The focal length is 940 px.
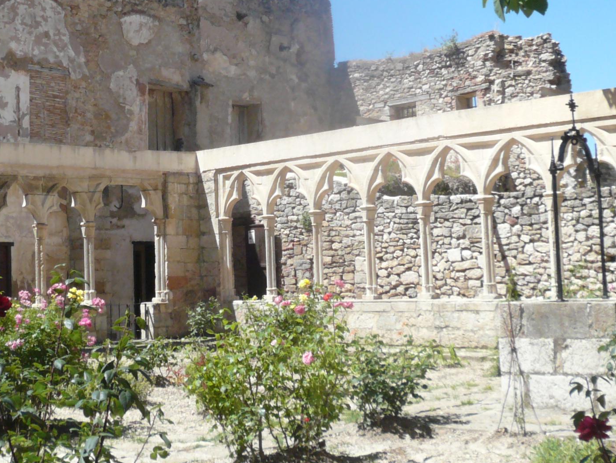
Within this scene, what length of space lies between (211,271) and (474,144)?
4199mm

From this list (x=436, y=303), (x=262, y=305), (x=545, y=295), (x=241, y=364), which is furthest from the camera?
(x=545, y=295)

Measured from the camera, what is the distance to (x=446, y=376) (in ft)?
29.2

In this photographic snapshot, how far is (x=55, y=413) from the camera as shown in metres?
6.87

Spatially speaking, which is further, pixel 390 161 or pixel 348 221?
pixel 348 221

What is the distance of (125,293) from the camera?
17476mm

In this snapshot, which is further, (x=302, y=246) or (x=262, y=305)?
(x=302, y=246)

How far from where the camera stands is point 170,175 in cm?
1274

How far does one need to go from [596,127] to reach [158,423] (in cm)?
539

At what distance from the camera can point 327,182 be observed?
38.6 feet

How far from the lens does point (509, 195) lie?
1408cm

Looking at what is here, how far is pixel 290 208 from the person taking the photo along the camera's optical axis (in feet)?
55.7

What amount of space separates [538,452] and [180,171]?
8619 mm

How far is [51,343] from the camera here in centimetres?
539

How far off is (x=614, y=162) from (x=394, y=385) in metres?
4.45

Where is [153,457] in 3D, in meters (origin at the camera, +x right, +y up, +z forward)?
(-0.57, -0.82, 3.45)

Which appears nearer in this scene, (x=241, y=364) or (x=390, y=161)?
(x=241, y=364)

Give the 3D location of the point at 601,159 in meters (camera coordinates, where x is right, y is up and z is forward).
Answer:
(3.01, 0.76, 10.06)

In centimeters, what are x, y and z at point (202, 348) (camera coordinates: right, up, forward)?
(-87, -95, 764)

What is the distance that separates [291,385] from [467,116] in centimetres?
540

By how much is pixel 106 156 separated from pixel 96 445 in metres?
8.74

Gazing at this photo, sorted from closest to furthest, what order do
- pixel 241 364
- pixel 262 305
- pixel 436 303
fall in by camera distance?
pixel 241 364 → pixel 262 305 → pixel 436 303

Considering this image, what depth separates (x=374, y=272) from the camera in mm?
11232
